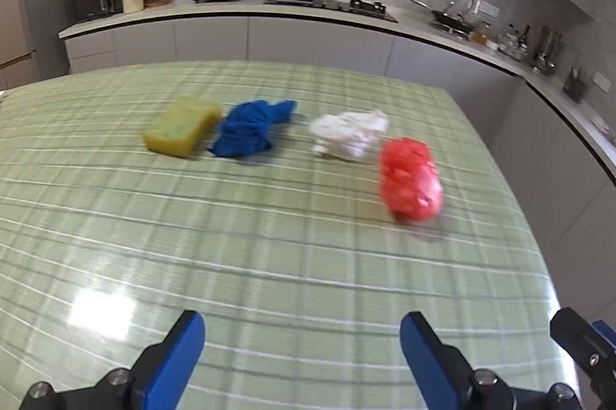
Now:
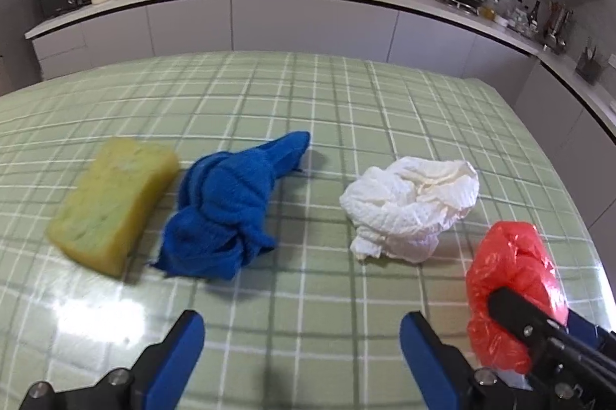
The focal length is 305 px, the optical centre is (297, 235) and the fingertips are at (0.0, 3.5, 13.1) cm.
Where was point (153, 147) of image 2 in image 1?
[210, 102]
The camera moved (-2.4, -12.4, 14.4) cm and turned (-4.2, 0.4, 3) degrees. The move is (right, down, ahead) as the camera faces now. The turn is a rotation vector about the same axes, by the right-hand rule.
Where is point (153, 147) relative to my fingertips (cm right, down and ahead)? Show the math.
Match in image 1: (210, 102)
Lens distortion: too large to triangulate
Depth ≈ 19.6 cm
Right of the camera ≈ -10.4 cm
Down from the camera ≈ -6.4 cm
From the fingertips = (right, down, depth) − fingertips = (-10.4, -6.4, 19.6) − (0.0, 3.5, 13.1) = (-10.4, -9.9, 6.5) cm
Between the fingers? no
